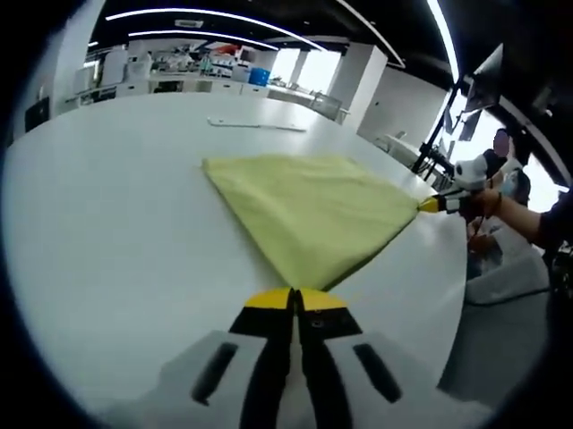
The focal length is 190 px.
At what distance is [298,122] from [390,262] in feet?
1.903

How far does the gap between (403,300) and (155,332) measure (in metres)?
0.223

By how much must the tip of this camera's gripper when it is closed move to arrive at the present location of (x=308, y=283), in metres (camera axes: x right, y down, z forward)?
(0.015, 0.009, 0.026)

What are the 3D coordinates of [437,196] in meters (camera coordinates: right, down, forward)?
(0.320, -0.036, 0.333)

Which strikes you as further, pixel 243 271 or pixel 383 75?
pixel 383 75

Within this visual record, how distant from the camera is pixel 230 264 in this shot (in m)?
0.145

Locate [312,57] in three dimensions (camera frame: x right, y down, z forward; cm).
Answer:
(57.6, -468.3, 427.9)

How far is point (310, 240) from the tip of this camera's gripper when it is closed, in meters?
0.073

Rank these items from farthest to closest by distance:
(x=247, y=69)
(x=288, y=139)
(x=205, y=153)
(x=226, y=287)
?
(x=247, y=69) → (x=288, y=139) → (x=205, y=153) → (x=226, y=287)

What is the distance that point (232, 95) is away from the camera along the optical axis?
32.29 inches

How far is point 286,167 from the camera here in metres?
0.299

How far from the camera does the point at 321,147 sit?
471mm

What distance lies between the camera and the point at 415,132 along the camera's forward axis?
3.565m

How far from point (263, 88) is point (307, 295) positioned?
2622 millimetres

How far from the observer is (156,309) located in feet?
0.301

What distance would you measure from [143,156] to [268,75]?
260.3 centimetres

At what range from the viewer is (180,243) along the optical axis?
0.142 meters

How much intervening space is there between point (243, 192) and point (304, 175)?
0.386 ft

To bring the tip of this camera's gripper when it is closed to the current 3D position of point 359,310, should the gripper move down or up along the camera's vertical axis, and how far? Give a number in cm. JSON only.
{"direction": "down", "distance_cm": 3.5}

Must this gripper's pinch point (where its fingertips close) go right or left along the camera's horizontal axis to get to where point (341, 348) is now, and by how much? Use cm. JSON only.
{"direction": "right", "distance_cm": 2.1}

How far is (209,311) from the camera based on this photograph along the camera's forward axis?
0.108 meters

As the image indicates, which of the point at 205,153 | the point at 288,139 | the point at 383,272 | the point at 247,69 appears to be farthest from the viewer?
the point at 247,69

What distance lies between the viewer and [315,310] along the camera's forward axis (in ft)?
0.285

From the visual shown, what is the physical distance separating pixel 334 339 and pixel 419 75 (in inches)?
218.54

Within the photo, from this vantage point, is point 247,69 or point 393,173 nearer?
point 393,173

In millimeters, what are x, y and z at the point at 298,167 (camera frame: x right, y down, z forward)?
(8, -76, 313)
